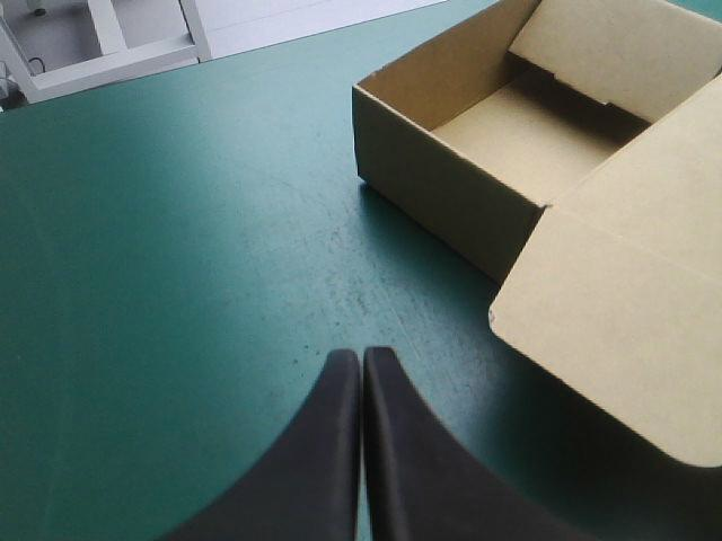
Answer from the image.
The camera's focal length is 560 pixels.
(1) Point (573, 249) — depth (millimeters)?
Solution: Point (573, 249) sits about 278 mm away.
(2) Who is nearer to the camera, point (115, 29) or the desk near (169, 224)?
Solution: It's the desk near (169, 224).
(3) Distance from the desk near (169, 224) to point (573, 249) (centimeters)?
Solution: It's about 32.9 cm.
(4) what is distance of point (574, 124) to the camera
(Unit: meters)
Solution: It's about 0.536 m away.
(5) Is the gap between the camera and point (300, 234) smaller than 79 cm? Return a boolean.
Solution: true
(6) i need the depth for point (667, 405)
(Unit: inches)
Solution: Around 9.2 in.
